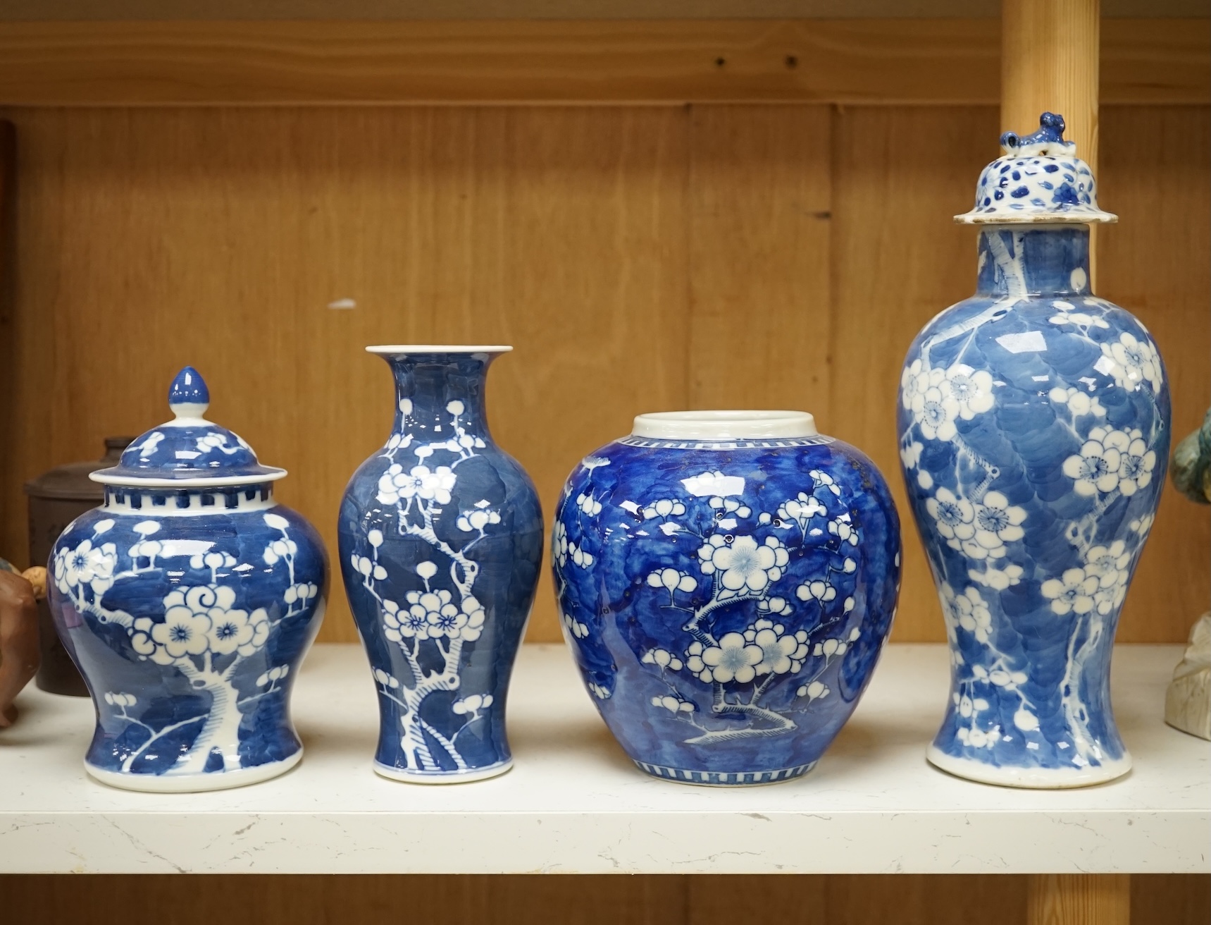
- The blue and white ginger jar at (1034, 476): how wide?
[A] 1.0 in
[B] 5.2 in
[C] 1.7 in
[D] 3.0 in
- [B] 5.2 in
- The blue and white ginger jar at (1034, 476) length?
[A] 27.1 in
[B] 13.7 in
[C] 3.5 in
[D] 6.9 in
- [B] 13.7 in
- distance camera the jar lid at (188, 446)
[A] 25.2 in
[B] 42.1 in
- [B] 42.1 in
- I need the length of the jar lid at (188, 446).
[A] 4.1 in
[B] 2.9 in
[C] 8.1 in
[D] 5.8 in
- [A] 4.1 in
